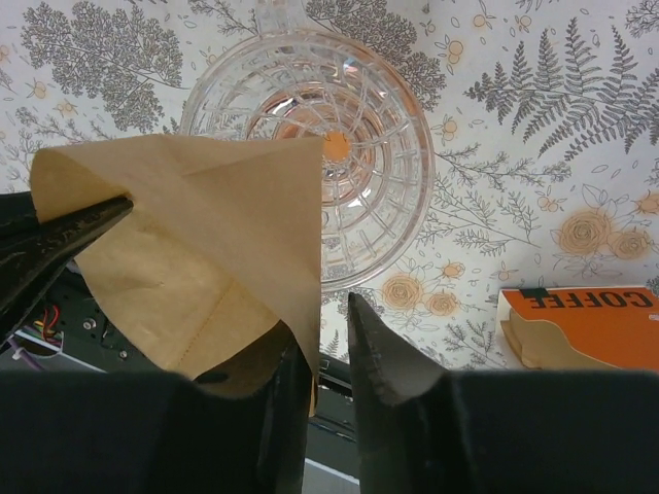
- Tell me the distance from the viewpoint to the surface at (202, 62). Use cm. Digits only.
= 34.9
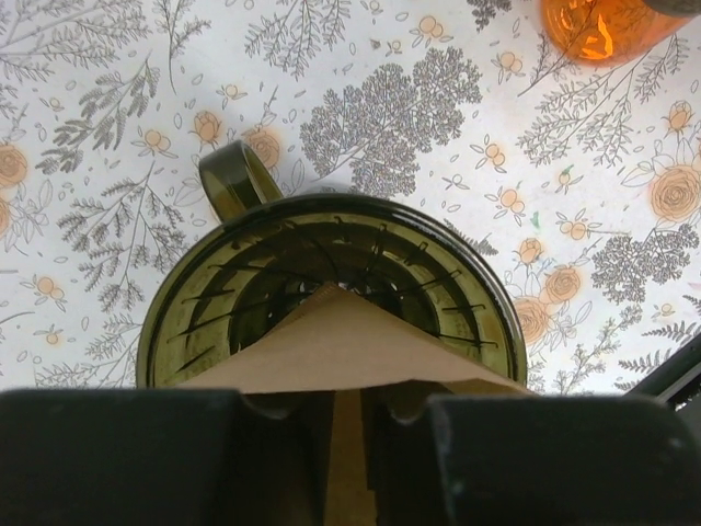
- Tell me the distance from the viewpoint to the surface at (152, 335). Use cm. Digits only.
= 11.2
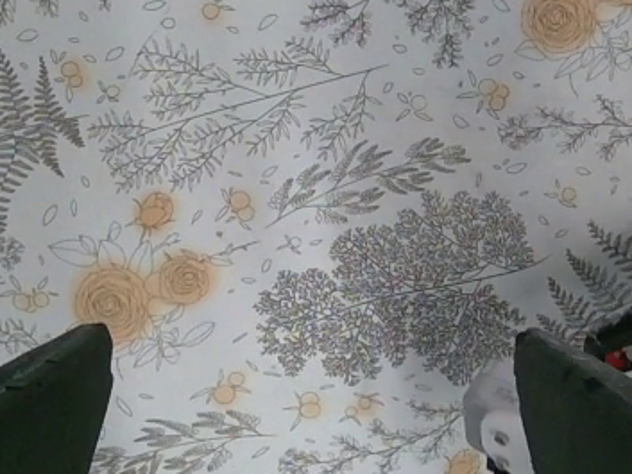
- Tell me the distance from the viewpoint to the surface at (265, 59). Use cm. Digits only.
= 36.2
